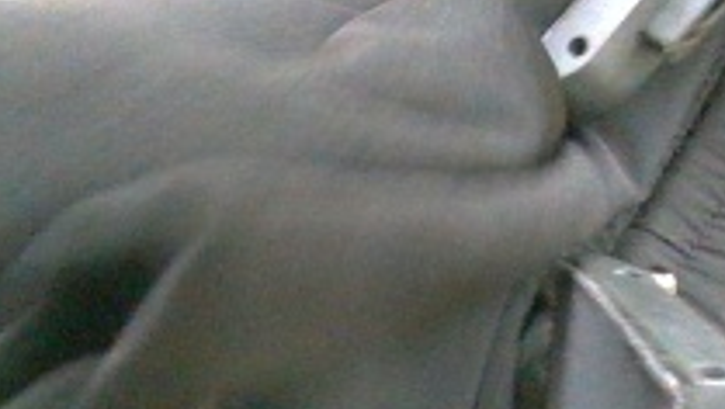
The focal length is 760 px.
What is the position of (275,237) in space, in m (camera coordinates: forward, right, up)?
(0.076, -0.009, -0.003)

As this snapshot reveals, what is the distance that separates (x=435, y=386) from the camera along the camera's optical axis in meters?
0.087

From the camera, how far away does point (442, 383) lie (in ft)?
0.287

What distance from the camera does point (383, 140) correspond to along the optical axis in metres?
0.085

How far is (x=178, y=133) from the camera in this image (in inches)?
3.04

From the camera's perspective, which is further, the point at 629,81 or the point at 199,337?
the point at 629,81

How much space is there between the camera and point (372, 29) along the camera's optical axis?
9.4cm

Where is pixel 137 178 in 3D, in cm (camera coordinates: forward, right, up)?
(7.5, -2.3, 0.3)

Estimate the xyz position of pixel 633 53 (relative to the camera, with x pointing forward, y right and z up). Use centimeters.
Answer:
(10.3, 3.5, 2.0)

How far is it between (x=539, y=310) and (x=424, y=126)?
0.028 meters

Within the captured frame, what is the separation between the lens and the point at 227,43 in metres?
0.084

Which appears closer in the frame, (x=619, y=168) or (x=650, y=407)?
(x=650, y=407)

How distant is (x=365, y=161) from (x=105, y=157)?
1.08 inches

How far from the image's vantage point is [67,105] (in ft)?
0.247

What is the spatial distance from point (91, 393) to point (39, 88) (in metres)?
0.031

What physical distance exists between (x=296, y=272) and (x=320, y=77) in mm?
23

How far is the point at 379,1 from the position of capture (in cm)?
10.1

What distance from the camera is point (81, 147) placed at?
0.075 metres

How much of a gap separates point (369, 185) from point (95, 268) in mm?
30
